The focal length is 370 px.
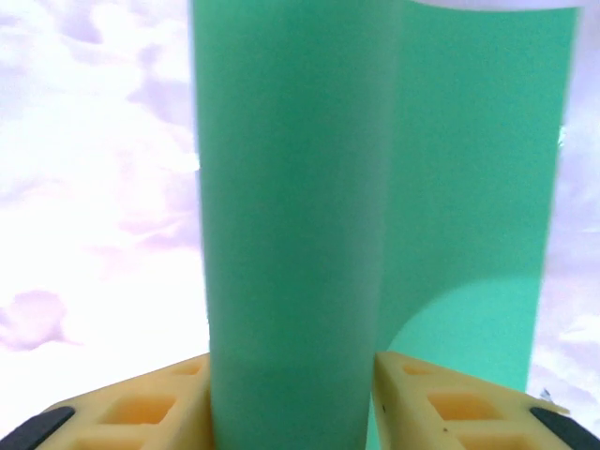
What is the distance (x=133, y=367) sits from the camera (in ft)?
0.468

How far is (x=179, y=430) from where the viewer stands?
5.8 cm

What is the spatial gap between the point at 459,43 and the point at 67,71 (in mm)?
115

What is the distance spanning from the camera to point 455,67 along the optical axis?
0.099m

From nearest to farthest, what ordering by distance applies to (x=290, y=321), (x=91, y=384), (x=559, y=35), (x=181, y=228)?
(x=290, y=321) → (x=559, y=35) → (x=181, y=228) → (x=91, y=384)

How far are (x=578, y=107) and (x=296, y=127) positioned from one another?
0.091m

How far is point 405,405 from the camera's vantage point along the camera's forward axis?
0.066 m

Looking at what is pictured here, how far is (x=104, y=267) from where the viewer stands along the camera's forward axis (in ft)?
0.430

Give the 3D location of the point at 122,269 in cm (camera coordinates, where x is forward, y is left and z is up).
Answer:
(13.1, 6.3, -1.4)

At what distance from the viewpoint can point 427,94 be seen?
0.333 ft

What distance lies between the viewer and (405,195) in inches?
4.32

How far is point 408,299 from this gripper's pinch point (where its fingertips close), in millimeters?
45

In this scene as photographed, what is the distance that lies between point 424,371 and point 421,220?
0.048 metres

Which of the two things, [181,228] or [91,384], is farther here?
[91,384]

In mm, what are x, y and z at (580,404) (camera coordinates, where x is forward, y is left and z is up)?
(124, -95, -59)

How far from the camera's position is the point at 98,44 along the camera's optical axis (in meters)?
0.109

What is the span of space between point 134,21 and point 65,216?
0.069 m

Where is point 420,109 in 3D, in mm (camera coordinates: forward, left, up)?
(103, -34, 34)

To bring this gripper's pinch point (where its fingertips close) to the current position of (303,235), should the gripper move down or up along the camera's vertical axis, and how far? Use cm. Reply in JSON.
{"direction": "up", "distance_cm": 3.4}

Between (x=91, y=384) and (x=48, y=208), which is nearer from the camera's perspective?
(x=48, y=208)

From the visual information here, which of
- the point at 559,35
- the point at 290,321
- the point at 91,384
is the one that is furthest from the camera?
the point at 91,384

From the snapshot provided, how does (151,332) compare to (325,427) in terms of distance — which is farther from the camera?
(151,332)

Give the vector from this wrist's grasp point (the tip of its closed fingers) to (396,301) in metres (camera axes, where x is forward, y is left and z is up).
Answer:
(0.026, -0.030, 0.012)

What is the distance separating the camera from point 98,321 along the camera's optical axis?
13.8cm

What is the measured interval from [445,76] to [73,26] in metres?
0.109

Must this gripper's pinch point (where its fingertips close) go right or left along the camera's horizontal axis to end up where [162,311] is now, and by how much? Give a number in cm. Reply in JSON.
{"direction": "left", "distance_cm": 5.1}

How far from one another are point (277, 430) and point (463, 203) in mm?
80
